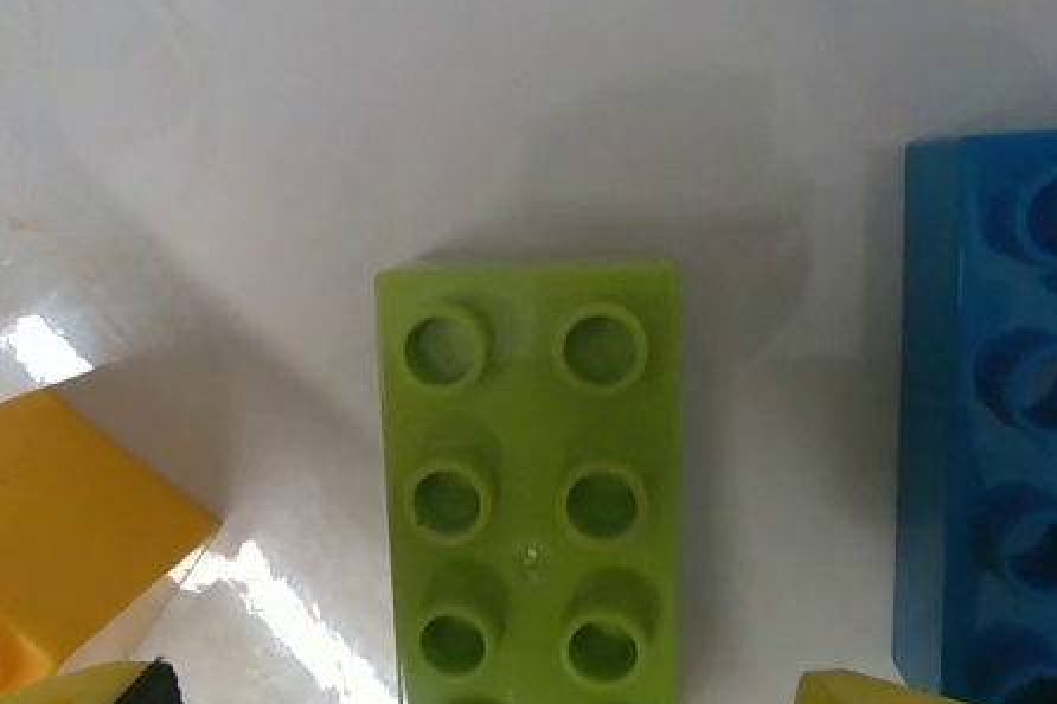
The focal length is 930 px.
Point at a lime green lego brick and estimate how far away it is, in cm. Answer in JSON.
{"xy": [529, 378], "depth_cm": 9.7}
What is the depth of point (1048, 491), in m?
0.090
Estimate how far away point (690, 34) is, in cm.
10.5
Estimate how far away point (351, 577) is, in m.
0.126
